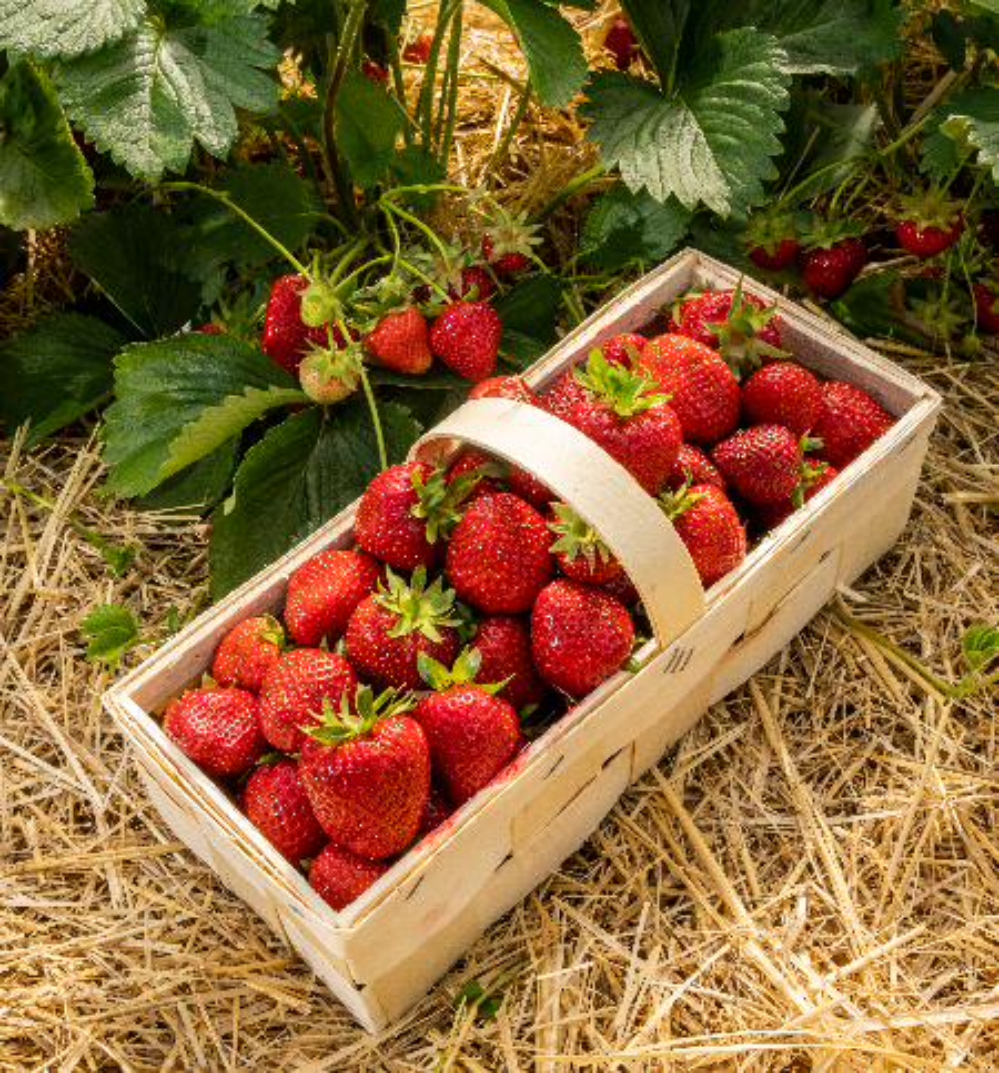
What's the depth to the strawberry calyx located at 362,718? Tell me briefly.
Estimated at 56.2 centimeters.
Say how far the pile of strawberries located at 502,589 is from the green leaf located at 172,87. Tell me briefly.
They're about 23.5 centimeters apart.
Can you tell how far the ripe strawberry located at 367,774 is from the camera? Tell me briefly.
Looks like 55.2 centimeters.
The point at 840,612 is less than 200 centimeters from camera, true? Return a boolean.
True
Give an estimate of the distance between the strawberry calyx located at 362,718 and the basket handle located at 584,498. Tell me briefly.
Somewhere around 9.9 centimeters.
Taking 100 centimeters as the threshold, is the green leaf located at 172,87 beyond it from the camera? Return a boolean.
False
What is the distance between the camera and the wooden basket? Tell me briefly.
I'd estimate 59.8 centimeters.
